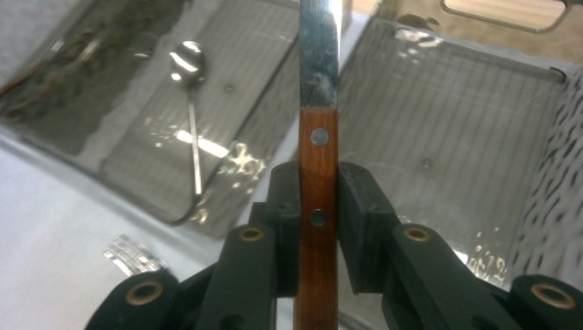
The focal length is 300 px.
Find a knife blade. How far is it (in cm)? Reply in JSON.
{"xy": [318, 47], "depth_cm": 9.2}
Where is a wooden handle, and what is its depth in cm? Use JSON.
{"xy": [316, 179], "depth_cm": 9.1}
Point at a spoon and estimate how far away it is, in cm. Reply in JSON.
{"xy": [187, 65], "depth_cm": 28.7}
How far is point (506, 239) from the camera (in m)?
0.211
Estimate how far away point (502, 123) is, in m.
0.243
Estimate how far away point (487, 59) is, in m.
0.266
